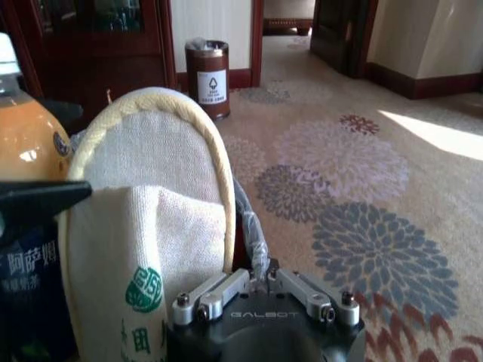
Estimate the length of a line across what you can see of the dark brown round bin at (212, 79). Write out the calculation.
Physical size ~ 19.4 cm
Edges: (188, 80), (228, 79)
Apparent size = sqrt((228 - 188)**2 + (80 - 79)**2) = 40 px
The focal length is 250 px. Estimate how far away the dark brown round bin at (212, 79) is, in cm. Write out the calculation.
Depth = focal length * physical size / apparent size = 250 * 19.4 / 40 = 121.2 cm
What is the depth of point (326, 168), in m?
0.970
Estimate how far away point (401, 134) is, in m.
1.193
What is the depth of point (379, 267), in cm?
64.4
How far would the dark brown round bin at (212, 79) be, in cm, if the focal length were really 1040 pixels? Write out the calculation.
Depth = focal length * physical size / apparent size = 1040 * 19.4 / 40 = 504.4 cm
